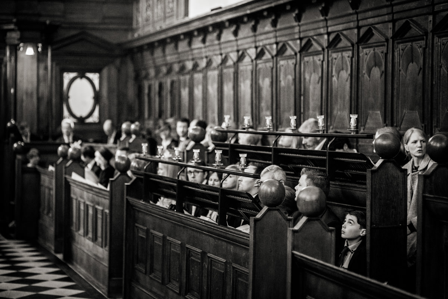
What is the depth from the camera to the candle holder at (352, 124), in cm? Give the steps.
Opposite edges: (353, 114), (352, 134)
True size across the view ≈ 17.7 cm
Size in pixels = √((353 − 352)² + (134 − 114)²) = 20 px
Focal length ≈ 600 px
Depth = focal length × true size ÷ size in pixels = 600 × 17.7 ÷ 20 = 531.0 cm
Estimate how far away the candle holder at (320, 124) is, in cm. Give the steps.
Opposite edges: (320, 115), (321, 133)
True size across the view ≈ 17.2 cm
Size in pixels = √((321 − 320)² + (133 − 115)²) = 18 px
Depth = focal length × true size ÷ size in pixels = 600 × 17.2 ÷ 18 = 573.3 cm
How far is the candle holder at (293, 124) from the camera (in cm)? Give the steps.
Opposite edges: (293, 115), (293, 131)
True size across the view ≈ 16.7 cm
Size in pixels = 131 − 115 = 16 px
Depth = focal length × true size ÷ size in pixels = 600 × 16.7 ÷ 16 = 626.2 cm
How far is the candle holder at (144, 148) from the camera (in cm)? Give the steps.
Opposite edges: (144, 142), (145, 156)
True size across the view ≈ 15.5 cm
Size in pixels = √((145 − 144)² + (156 − 142)²) = 14 px
Depth = focal length × true size ÷ size in pixels = 600 × 15.5 ÷ 14 = 664.3 cm
